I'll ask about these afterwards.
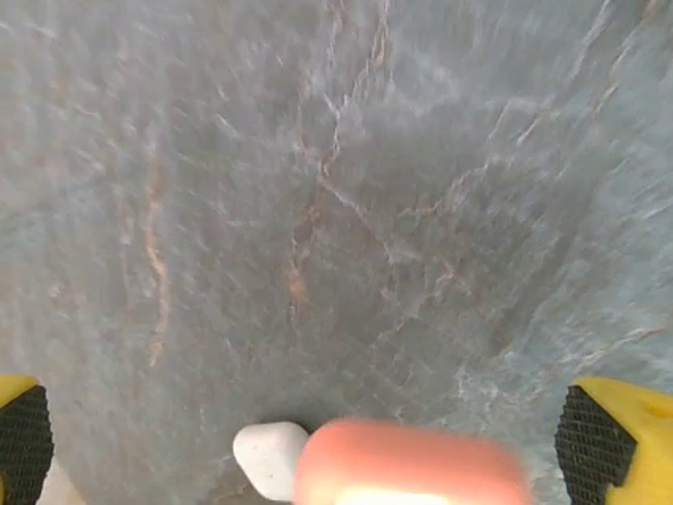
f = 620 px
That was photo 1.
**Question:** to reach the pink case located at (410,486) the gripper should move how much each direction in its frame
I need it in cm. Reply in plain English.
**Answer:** Should be 2.6 cm to the right, 6.1 cm down and 3.2 cm forward.

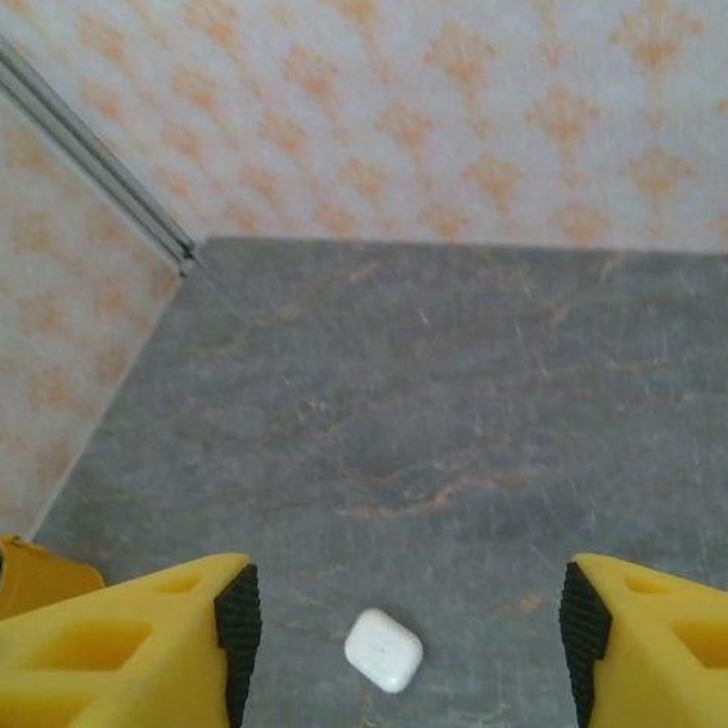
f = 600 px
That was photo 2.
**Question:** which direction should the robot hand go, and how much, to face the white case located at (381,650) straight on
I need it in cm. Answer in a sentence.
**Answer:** 2.0 cm to the left and 32.7 cm down should do it.

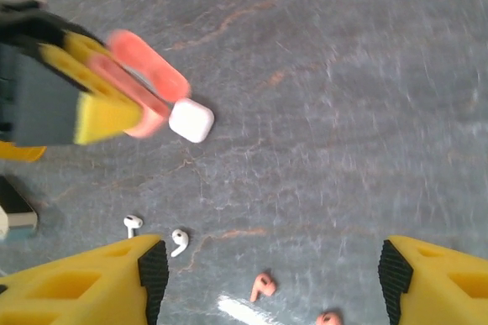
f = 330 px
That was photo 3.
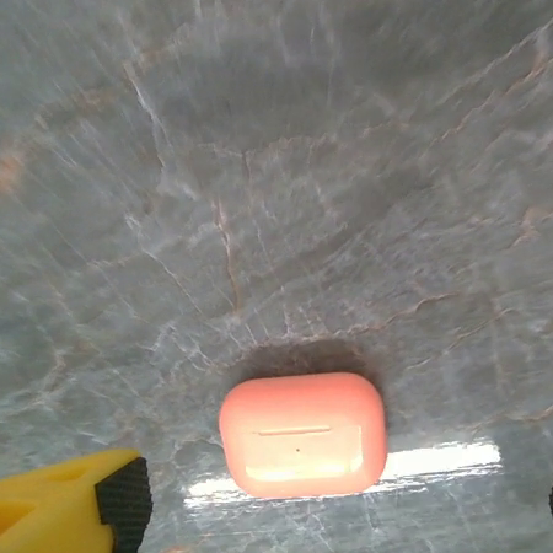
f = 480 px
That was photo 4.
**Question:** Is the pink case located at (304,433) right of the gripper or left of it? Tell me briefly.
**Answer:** Hmm, left.

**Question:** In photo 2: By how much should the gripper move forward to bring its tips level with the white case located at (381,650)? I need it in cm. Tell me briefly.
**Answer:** 24.0 cm more.

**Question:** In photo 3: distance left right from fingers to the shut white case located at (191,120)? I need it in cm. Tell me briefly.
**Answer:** Should be 9.6 cm to the left.

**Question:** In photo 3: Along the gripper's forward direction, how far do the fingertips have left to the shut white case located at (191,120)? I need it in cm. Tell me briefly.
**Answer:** 28.5 cm.

